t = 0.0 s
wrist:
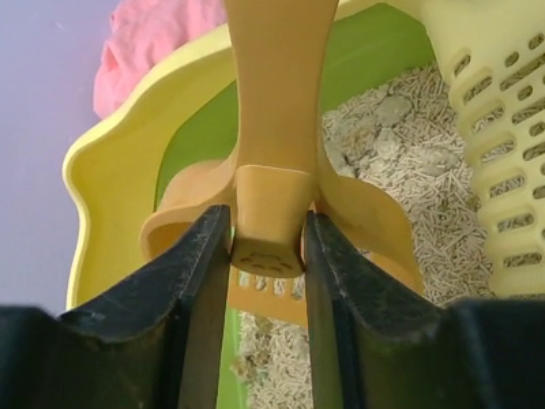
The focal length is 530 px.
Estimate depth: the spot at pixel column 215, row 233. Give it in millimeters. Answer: 120 mm
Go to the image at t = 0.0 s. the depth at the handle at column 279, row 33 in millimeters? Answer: 102 mm
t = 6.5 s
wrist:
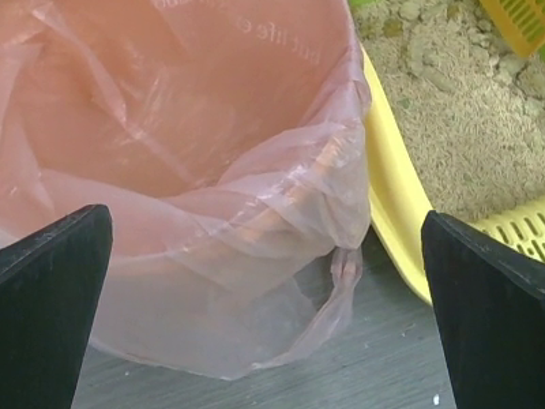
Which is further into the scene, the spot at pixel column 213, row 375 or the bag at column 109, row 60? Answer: the bag at column 109, row 60
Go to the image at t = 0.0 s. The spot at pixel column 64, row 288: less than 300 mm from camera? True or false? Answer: false
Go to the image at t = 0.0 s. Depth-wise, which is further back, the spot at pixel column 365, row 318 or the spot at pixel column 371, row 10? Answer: the spot at pixel column 371, row 10
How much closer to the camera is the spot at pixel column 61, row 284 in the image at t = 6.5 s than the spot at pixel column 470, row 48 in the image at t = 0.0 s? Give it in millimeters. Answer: 70 mm
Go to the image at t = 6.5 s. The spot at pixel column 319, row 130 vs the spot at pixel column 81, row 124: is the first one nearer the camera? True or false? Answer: true
